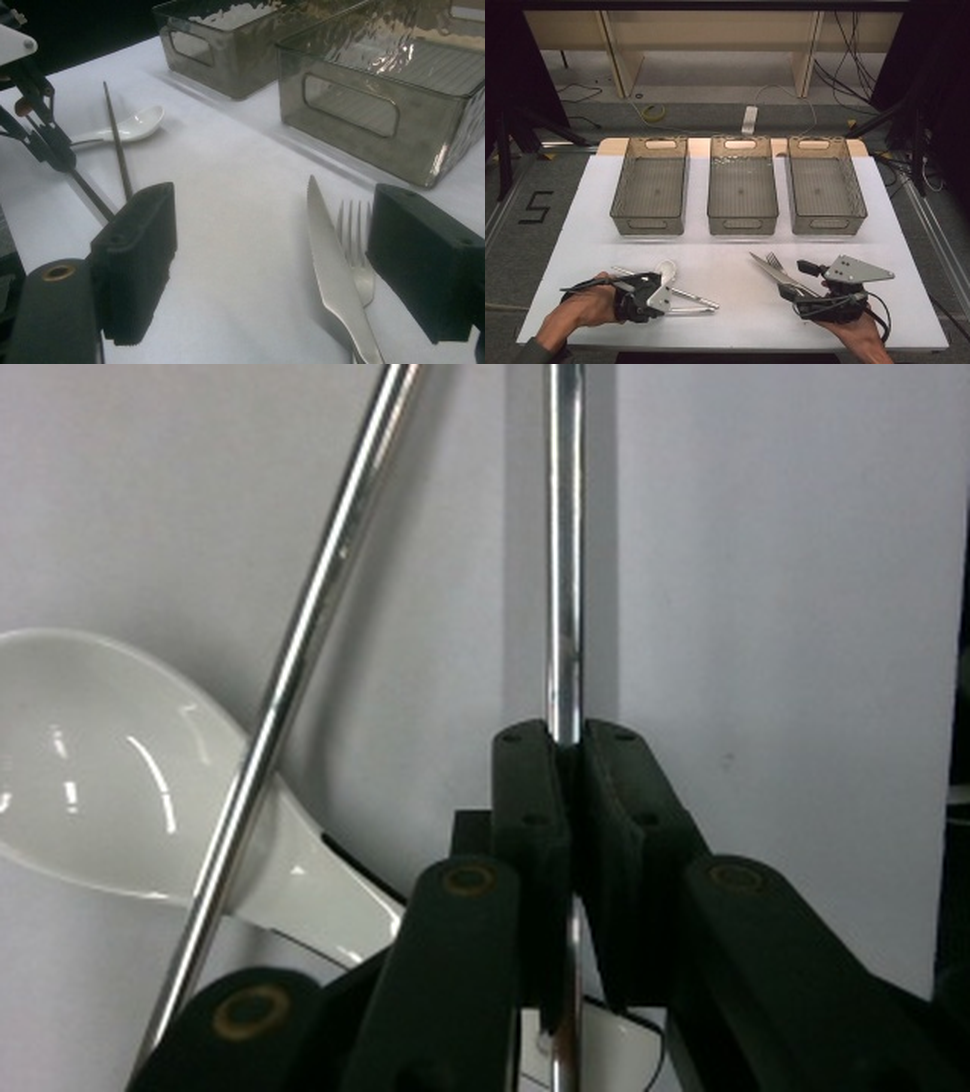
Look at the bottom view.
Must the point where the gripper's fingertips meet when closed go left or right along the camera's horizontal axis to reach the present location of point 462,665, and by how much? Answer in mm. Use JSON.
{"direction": "left", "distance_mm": 18}

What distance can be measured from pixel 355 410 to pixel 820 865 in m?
0.11

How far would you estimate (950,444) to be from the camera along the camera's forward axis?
0.330 feet

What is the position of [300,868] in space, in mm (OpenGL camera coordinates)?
(-32, -25, -115)

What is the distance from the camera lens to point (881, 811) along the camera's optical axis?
10.5 centimetres

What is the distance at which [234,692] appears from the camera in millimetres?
125

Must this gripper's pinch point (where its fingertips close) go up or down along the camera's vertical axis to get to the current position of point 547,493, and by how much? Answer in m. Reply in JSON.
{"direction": "up", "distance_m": 0.047}

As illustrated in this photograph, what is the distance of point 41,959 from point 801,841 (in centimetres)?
14.8

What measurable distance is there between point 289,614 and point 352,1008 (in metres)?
0.08

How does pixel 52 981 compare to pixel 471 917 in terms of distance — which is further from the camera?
pixel 52 981

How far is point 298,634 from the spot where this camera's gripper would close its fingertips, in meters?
0.06

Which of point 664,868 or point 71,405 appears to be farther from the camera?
point 71,405

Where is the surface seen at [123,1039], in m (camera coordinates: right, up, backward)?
(-0.072, -0.062, -0.133)

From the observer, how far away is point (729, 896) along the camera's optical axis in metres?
0.06

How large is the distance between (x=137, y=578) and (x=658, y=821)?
109 mm

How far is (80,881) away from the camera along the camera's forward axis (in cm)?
11.8

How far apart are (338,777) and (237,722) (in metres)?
0.02

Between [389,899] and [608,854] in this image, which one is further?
[389,899]

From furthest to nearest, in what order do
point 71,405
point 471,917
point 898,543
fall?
point 71,405, point 898,543, point 471,917

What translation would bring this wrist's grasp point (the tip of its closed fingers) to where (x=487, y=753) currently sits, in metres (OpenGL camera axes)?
(-0.013, 0.003, -0.004)

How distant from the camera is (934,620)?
102 millimetres

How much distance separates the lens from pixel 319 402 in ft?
0.39

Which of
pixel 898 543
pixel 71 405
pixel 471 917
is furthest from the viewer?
pixel 71 405

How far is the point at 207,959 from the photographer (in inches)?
5.03

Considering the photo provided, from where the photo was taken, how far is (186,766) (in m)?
0.12

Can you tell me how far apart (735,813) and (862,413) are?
0.223 ft

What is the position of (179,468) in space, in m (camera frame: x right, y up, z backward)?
(-0.057, 0.049, -0.125)
